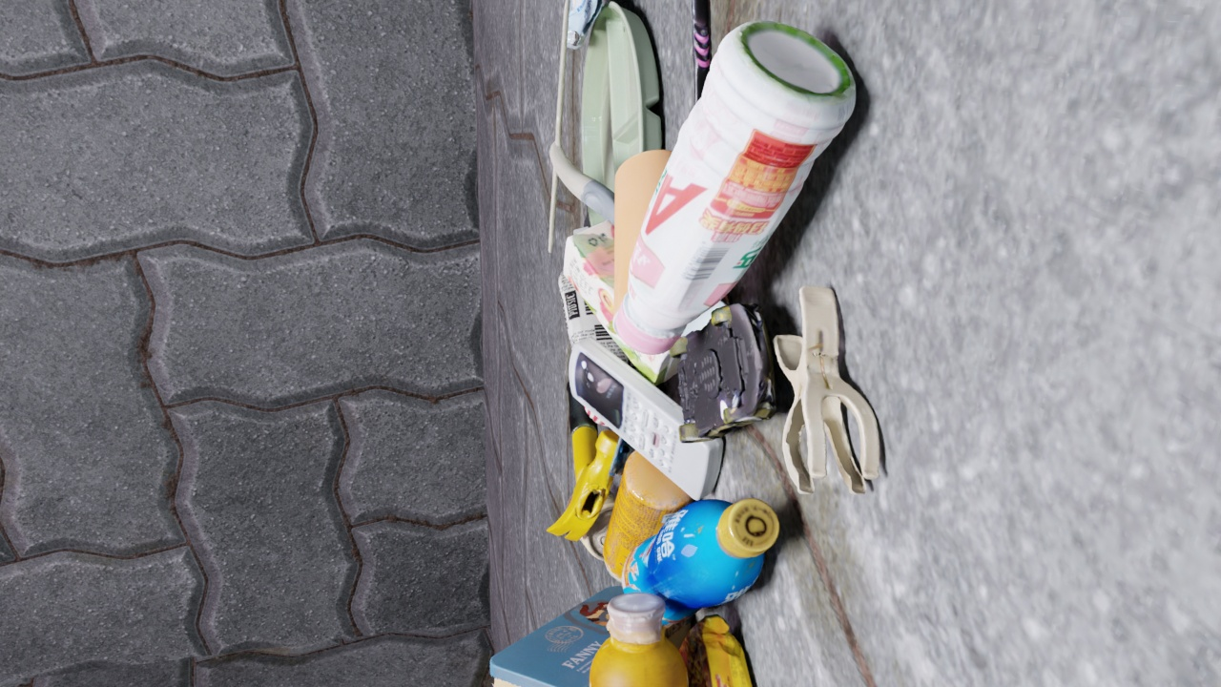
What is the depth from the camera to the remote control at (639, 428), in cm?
65.3
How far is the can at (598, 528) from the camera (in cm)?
89.7
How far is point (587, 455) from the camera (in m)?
0.896
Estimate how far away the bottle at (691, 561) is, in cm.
57.2
